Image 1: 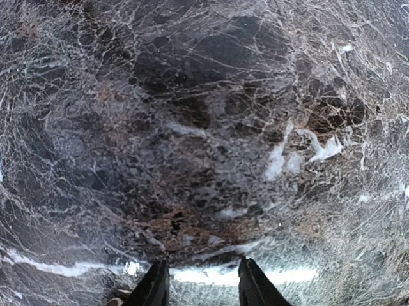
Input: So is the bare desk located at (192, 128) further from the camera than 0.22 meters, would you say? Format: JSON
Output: {"value": false}
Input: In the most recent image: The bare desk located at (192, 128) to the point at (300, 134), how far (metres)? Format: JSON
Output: {"value_m": 0.049}
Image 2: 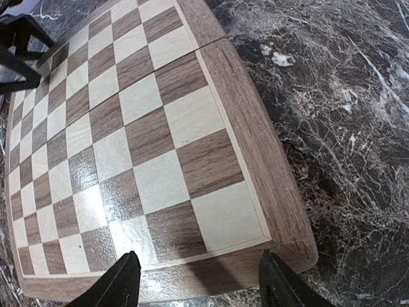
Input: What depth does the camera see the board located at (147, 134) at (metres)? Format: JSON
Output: {"value_m": 0.135}
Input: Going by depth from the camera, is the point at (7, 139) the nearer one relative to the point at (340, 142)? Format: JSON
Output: {"value": false}
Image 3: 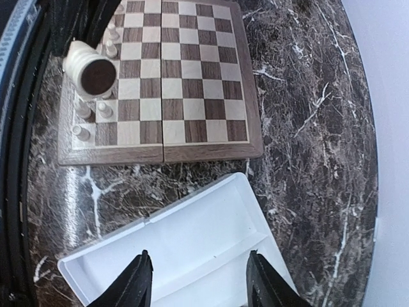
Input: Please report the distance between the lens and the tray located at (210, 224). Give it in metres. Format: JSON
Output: {"value_m": 0.301}
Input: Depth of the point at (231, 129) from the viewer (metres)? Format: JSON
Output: {"value_m": 0.302}
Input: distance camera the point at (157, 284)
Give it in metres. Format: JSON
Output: {"value_m": 0.273}
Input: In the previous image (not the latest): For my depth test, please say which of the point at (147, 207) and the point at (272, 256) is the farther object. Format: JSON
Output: {"value": "point at (147, 207)"}
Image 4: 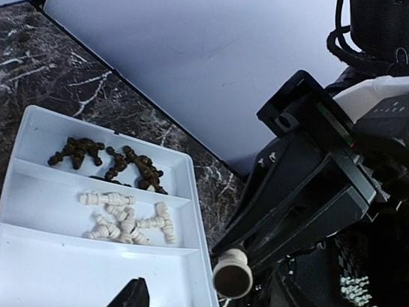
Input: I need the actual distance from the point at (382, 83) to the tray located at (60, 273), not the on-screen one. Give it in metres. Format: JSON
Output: {"value_m": 0.325}
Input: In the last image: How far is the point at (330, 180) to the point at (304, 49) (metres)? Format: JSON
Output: {"value_m": 0.416}
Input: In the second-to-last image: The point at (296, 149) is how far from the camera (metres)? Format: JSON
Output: {"value_m": 0.354}
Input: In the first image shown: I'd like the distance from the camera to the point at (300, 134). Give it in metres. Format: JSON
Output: {"value_m": 0.092}
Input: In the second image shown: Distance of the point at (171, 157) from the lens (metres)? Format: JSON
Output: {"value_m": 0.127}
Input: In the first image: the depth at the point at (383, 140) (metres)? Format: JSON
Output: {"value_m": 0.095}
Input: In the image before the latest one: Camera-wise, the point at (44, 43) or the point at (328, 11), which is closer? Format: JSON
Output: {"value": "point at (44, 43)"}
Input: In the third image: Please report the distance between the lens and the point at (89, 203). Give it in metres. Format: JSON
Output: {"value_m": 0.270}
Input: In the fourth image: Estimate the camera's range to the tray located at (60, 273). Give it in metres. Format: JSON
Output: {"value_m": 0.238}
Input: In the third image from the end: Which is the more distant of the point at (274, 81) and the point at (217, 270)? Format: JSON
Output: {"value": "point at (274, 81)"}
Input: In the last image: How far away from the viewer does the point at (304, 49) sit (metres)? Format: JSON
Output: {"value_m": 0.455}
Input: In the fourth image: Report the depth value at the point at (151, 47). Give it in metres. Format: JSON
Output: {"value_m": 0.526}
